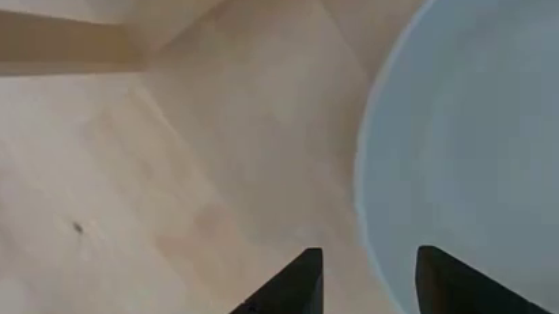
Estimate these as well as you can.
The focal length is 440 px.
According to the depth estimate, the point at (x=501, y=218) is 19.5cm from the camera.
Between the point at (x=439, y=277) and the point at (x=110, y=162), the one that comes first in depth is the point at (x=439, y=277).
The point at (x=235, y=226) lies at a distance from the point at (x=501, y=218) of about 13.1cm.
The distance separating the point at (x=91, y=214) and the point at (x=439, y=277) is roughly 21.1cm.
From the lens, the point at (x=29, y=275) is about 26.5cm away.
